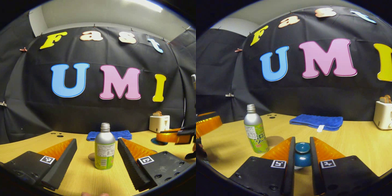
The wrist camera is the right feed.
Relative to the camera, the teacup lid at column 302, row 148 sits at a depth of 3.9in.
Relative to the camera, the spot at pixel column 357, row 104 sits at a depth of 19.1in.
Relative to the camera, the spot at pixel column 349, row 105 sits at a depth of 20.5in.
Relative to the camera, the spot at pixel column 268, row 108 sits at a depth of 36.8in.
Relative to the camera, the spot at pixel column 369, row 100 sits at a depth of 16.9in.
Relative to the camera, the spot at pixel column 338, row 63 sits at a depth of 19.2in.
